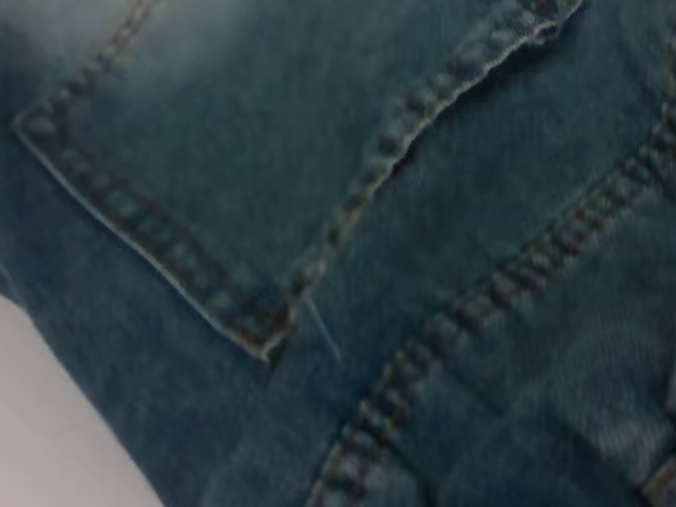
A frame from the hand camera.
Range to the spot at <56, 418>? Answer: about 11.1 inches
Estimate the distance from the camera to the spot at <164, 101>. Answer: about 10.9 inches
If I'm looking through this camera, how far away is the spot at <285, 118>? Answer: about 10.7 inches
